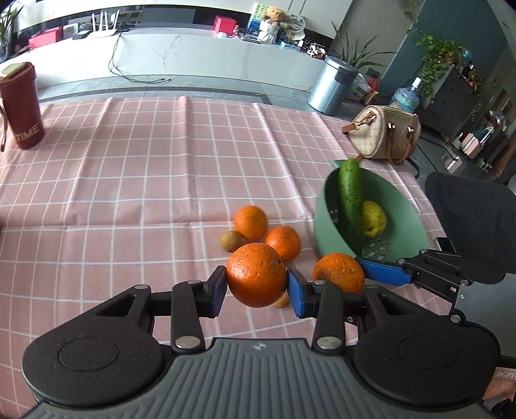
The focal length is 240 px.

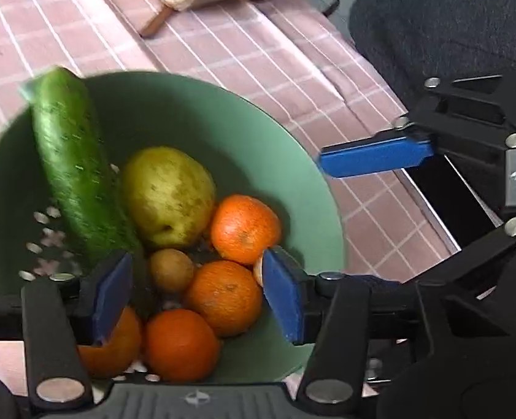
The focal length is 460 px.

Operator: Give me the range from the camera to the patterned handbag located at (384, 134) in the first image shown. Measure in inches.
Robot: ~18.5 inches
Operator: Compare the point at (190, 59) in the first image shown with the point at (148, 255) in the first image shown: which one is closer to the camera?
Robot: the point at (148, 255) in the first image shown
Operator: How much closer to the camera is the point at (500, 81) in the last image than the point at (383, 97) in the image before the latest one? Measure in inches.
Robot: 76.4 inches
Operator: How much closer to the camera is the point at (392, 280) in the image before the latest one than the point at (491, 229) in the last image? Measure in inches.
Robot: 9.7 inches
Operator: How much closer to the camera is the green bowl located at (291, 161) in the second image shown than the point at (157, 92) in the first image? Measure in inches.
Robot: 35.3 inches
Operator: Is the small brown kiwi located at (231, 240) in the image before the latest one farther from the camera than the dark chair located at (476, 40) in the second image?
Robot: no
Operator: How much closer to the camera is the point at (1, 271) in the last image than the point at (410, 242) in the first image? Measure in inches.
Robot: 5.6 inches
